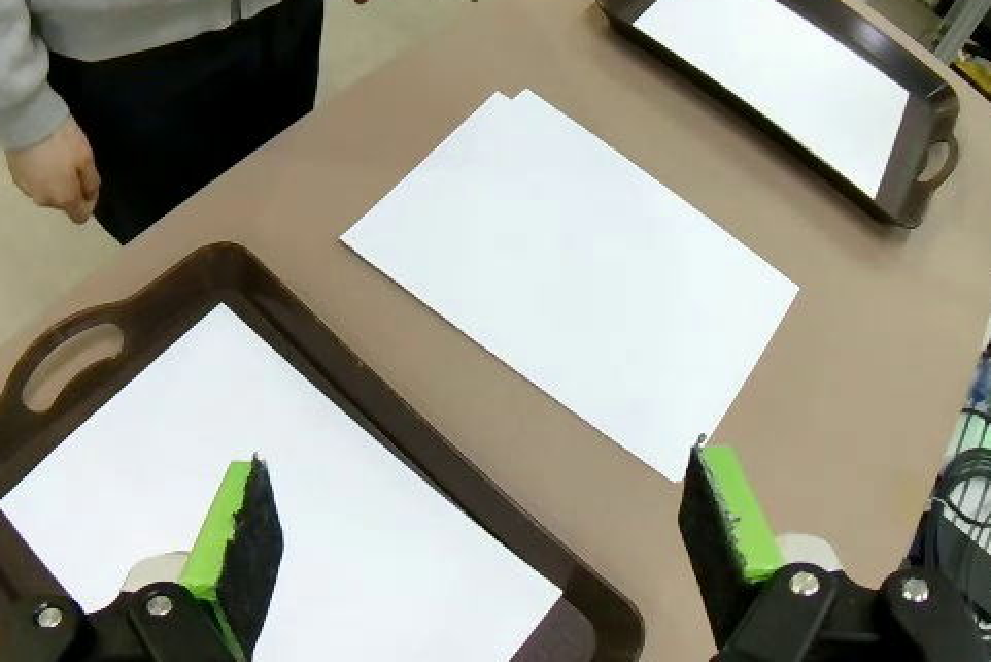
Q: What's the biggest dimension of the sheet @ (569, 262)? No need to be exact.
A: roughly 0.30 metres
Q: What distance is the sheet @ (569, 262) from the camera at? No need to be exact.
A: roughly 0.56 metres
